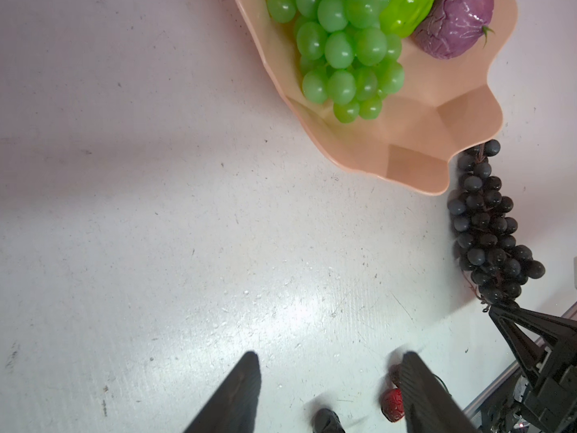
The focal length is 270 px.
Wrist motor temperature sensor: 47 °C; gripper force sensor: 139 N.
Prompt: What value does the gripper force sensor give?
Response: 139 N

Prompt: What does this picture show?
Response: A pale, speckled surface holds a peach-coloured bowl of green grapes and other produce, with a bunch of dark grapes beside it and black gripper parts at the edges.

Prompt: Would a 0.34 metres advance of the TCP along its approach vector fall short of the peach-pink fruit bowl at (423,131)? Answer yes or no.
Response: No

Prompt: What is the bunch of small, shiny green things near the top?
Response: It is a bunch of green grapes, which look artificial.

Prompt: Could you tell me how far to the left or right the peach-pink fruit bowl at (423,131) is from the fingers (m)? Reply in plain English.
Response: For the peach-pink fruit bowl at (423,131): 0.09 metres to the right.

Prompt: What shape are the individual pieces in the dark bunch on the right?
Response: They are round to slightly oval, like small beads.

